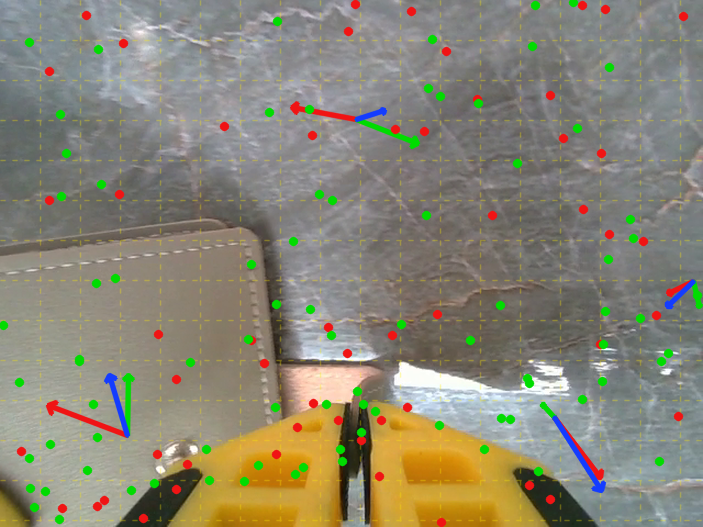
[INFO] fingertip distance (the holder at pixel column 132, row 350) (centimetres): 6
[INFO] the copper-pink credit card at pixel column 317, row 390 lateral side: left
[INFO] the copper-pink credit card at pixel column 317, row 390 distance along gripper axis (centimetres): 2
